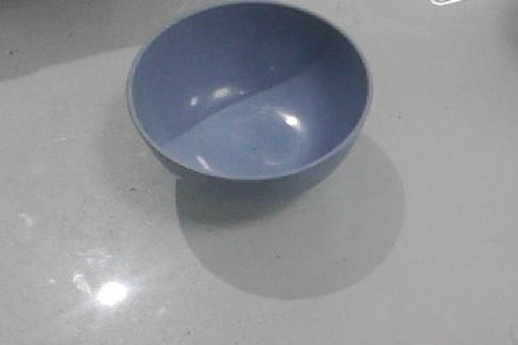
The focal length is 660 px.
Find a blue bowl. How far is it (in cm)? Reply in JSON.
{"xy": [248, 92], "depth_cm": 42.8}
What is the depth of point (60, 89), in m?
0.440
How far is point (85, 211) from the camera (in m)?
0.391
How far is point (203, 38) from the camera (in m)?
0.405
